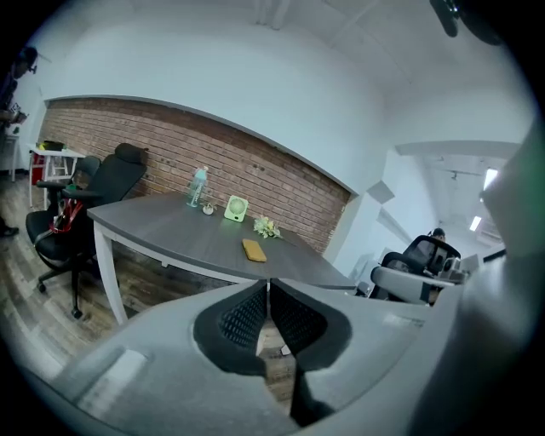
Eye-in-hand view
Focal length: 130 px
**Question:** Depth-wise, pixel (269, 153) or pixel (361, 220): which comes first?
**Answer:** pixel (269, 153)

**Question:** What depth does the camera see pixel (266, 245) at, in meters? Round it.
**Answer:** 0.68

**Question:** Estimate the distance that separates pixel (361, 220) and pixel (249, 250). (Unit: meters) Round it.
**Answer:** 1.38

